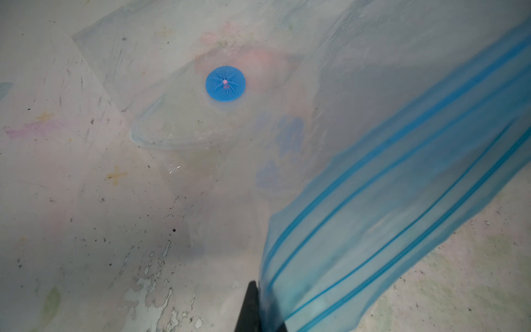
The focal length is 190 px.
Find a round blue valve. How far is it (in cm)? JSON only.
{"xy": [225, 80], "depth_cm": 25.5}
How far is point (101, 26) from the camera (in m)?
0.278
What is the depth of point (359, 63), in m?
0.261
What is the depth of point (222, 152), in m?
0.227
